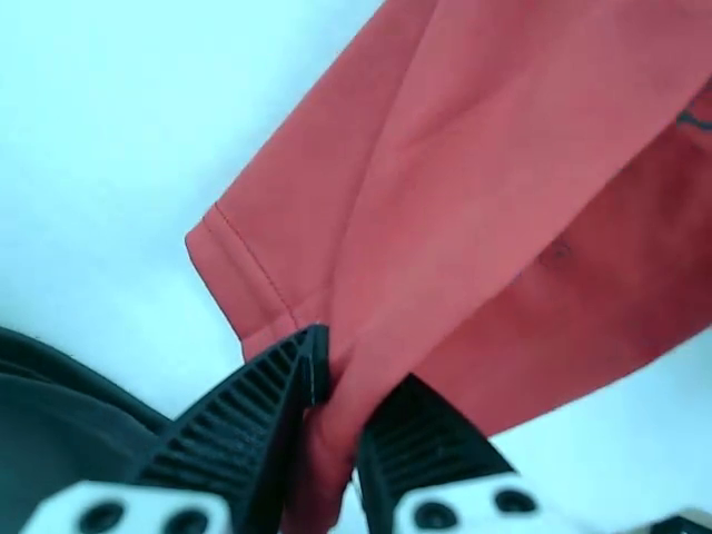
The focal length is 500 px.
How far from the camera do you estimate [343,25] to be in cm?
17.1

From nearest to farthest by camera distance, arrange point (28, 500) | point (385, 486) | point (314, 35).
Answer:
point (385, 486)
point (314, 35)
point (28, 500)

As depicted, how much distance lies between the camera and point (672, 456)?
23.5 cm

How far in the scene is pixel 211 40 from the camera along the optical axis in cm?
17.4

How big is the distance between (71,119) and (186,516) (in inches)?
6.51

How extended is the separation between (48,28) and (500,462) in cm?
19.6

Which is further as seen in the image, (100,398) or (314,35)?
(100,398)

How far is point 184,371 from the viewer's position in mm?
225

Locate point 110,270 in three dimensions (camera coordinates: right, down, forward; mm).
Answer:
(-101, 1, 208)

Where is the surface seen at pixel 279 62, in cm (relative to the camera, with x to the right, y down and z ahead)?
(-2.6, -7.2, 17.6)

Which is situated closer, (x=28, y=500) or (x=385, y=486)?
(x=385, y=486)

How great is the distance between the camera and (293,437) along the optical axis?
4.31 inches

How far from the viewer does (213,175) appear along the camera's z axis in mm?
191

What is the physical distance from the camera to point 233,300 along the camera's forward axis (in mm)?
200

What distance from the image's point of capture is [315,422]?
11.5cm

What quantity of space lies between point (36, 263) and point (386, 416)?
17.7cm

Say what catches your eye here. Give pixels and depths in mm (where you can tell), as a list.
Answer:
- red shirt (478, 200)
- black shirt (45, 389): 216 mm
